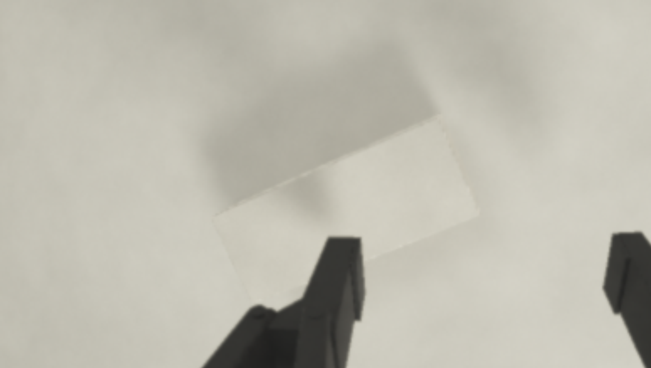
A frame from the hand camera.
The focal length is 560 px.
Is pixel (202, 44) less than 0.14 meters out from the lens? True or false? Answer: False
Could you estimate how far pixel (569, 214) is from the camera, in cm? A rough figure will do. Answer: 22 centimeters
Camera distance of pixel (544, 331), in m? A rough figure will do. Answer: 0.23 meters
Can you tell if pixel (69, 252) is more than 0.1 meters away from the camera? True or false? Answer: True
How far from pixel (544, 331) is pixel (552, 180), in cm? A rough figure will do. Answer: 7 centimeters
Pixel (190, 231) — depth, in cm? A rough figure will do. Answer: 26 centimeters
